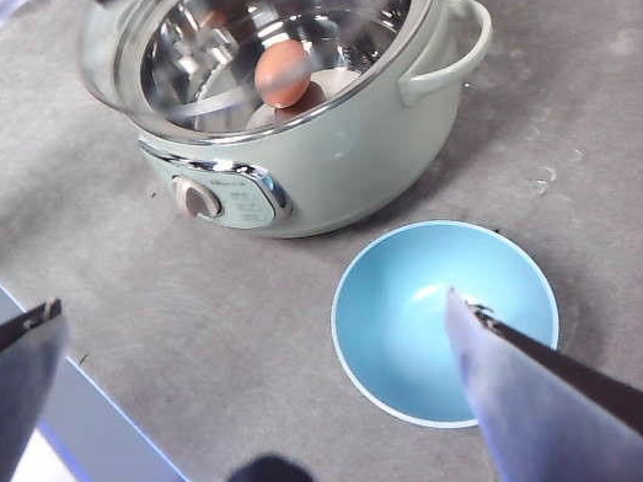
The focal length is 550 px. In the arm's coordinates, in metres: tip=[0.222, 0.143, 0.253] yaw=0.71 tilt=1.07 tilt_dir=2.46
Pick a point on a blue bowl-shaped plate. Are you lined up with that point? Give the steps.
Blue bowl-shaped plate: pixel (392, 347)
Spot straight below the gripper: below the picture
Gap right in the picture ≈ 0.016 m
Gap up in the picture ≈ 0.086 m
Picture right, in the arm's axes = (cos(yaw), sin(yaw)) = (cos(0.71), sin(0.71)) = (0.758, 0.652)
Picture up, in the arm's axes = (-sin(yaw), cos(yaw)) = (-0.652, 0.758)
Move = gap right × picture right + gap up × picture up = 0.016 × (0.758, 0.652) + 0.086 × (-0.652, 0.758) = (-0.044, 0.076) m
Target = tip + move = (0.222, 0.143) + (-0.044, 0.076) = (0.178, 0.219) m
Distance to move = √((-0.044)² + 0.076²) = 0.088 m
Lined up (within 0.02 m)? 0.088 ≥ 0.02, so no
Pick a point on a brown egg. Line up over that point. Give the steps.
Brown egg: pixel (283, 73)
Spot straight below the gripper: below the picture
Gap right in the picture ≈ -0.028 m
Gap up in the picture ≈ 0.274 m
Picture right, in the arm's axes = (cos(yaw), sin(yaw)) = (cos(0.71), sin(0.71)) = (0.758, 0.652)
Picture up, in the arm's axes = (-sin(yaw), cos(yaw)) = (-0.652, 0.758)
Move = gap right × picture right + gap up × picture up = -0.028 × (0.758, 0.652) + 0.274 × (-0.652, 0.758) = (-0.200, 0.189) m
Target = tip + move = (0.222, 0.143) + (-0.200, 0.189) = (0.022, 0.332) m
Distance to move = √((-0.200)² + 0.189²) = 0.275 m
Lined up before the move (within 0.02 m)? 0.275 ≥ 0.02, so no
